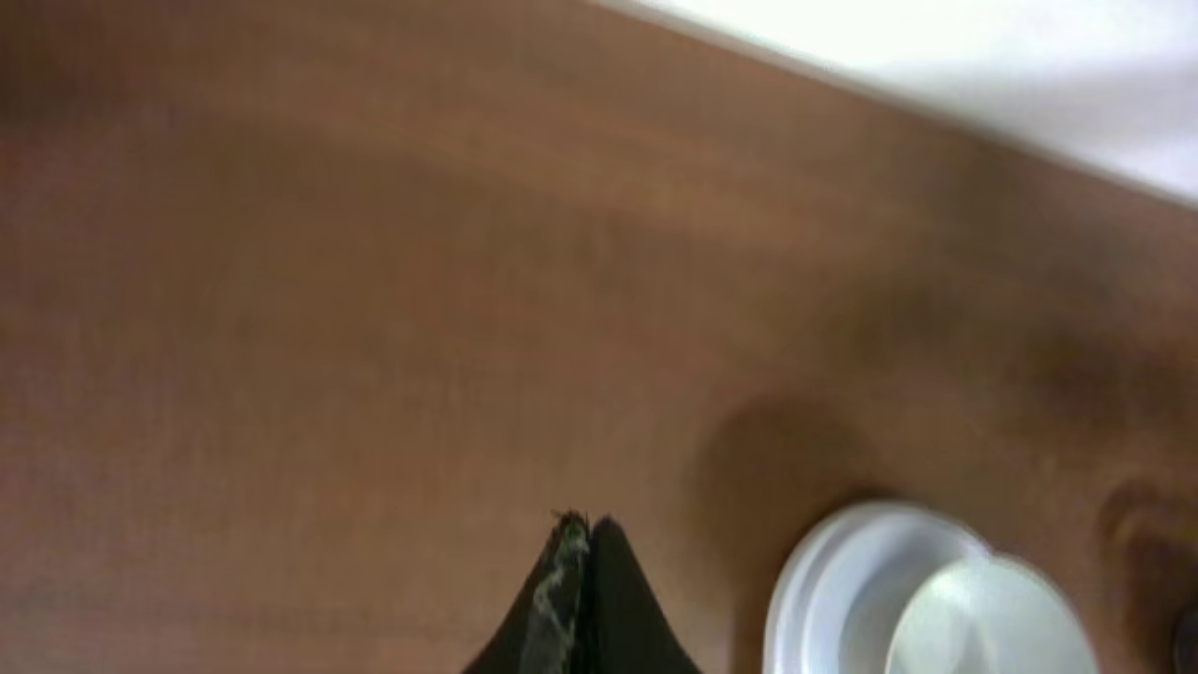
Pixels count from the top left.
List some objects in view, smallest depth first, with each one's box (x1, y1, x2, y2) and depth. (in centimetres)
dark brown object: [0, 0, 1198, 674]; 30.8 cm
white cup: [885, 556, 1099, 674]; 31.0 cm

